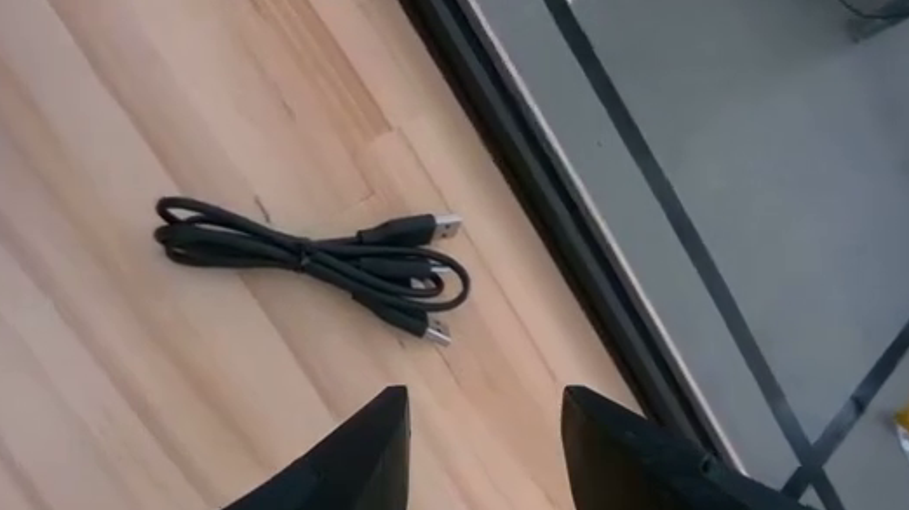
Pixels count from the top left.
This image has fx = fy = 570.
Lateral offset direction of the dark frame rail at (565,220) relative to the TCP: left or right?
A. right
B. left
A. right
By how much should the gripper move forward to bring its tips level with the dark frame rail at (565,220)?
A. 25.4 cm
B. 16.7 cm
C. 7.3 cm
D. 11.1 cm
B. 16.7 cm
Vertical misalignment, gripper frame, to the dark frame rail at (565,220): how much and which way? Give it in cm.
up 0.2 cm
